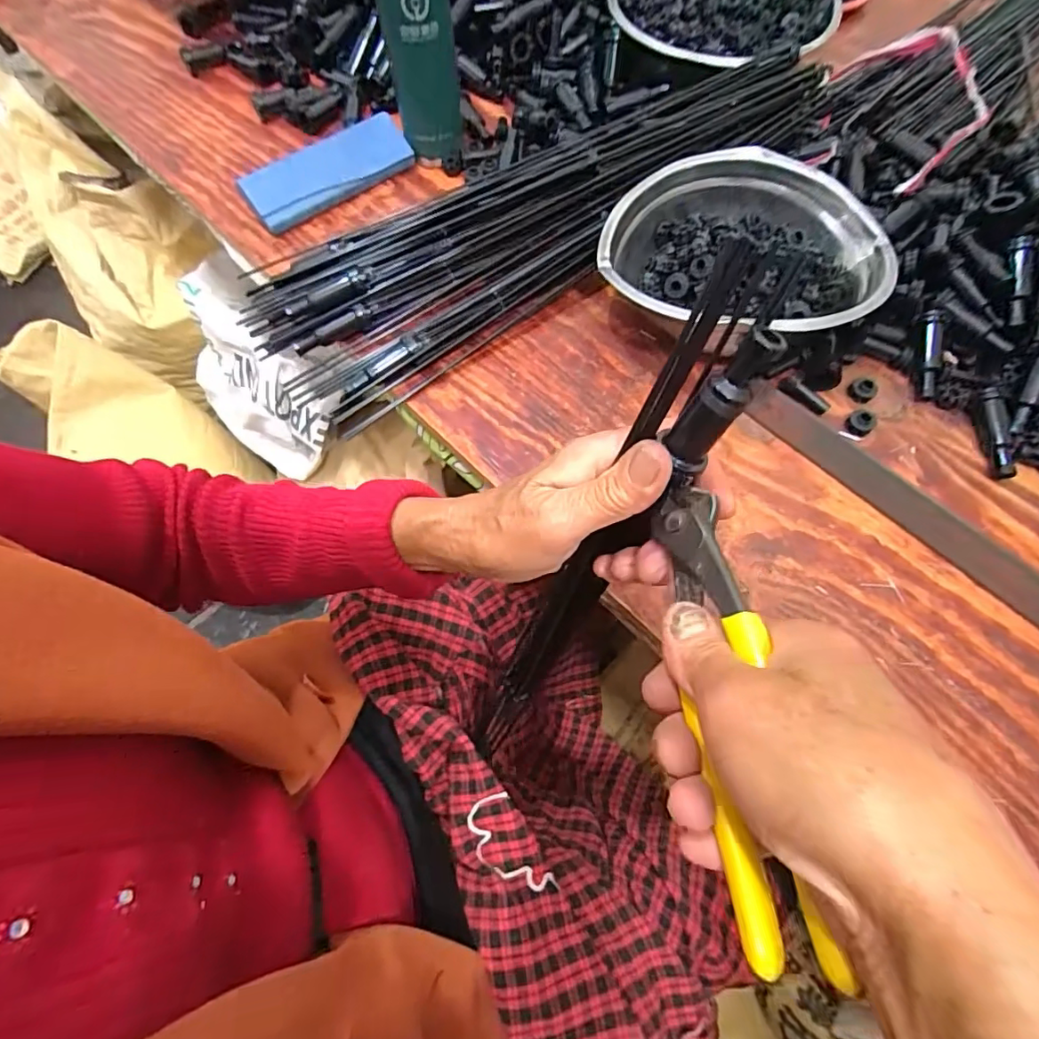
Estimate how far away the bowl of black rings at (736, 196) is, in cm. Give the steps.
Edges: (596, 250), (893, 246)
True size ~ 23.5 cm
Size in the image = sqrt((893 - 596)**2 + (250 - 246)**2) = 297 px
Focal length ~ 550 px
Distance = focal length * true size / size in the image = 550 * 23.5 / 297 = 43.5 cm
